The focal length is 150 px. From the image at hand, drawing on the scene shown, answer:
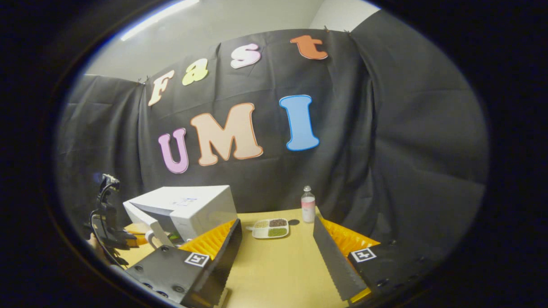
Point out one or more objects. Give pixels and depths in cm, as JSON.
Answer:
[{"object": "food tray", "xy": [270, 229], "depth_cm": 57.2}]

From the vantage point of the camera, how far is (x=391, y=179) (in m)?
0.551

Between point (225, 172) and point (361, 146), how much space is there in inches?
30.37

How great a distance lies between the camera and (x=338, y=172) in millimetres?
731

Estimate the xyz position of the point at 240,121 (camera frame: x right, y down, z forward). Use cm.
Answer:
(-17.5, -19.7, 73.0)

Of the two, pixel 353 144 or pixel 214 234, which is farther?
pixel 353 144

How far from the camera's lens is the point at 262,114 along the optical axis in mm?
719

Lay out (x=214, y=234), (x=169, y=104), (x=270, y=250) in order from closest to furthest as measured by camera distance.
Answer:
(x=214, y=234)
(x=270, y=250)
(x=169, y=104)

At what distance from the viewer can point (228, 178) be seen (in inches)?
30.45

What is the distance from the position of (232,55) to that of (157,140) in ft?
2.812

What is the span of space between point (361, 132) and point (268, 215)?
2.397 ft

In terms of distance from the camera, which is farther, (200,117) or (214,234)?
(200,117)

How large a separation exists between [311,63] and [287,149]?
1.945 ft

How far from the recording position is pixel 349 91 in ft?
2.096

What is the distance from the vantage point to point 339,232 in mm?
103

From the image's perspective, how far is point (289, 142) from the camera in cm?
72.7

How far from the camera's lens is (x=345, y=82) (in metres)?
0.641

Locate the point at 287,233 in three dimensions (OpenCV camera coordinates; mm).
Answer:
(61, 392, 538)
